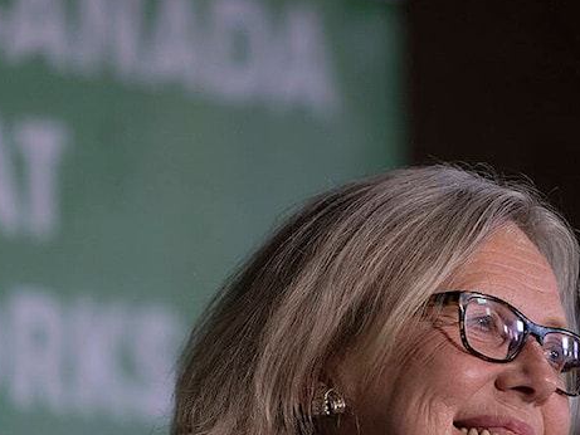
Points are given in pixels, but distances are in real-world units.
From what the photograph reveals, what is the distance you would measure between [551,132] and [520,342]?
4494 mm

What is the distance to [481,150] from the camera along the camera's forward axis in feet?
28.5

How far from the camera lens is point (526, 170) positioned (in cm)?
862

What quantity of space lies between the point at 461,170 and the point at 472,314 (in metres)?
0.51

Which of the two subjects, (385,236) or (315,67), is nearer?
(385,236)

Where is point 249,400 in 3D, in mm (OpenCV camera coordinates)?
(-47, 212, 4381)

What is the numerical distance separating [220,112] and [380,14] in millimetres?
602

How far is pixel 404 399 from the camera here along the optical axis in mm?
4178

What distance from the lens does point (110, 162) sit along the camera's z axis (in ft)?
22.7

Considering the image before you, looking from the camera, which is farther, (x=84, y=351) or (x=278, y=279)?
(x=84, y=351)

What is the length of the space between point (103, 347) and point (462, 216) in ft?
8.06

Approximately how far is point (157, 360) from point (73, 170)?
381 millimetres

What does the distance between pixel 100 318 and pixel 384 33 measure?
120cm

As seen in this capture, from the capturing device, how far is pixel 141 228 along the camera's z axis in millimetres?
6902

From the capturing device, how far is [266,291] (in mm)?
4433

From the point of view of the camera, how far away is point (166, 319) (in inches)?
271

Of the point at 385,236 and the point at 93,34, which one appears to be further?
the point at 93,34

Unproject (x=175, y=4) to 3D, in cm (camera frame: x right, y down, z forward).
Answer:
(-22, -40, 717)

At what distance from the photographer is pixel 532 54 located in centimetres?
873

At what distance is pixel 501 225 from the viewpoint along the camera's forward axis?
442cm

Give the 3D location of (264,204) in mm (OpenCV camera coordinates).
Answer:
(-48, -25, 7243)
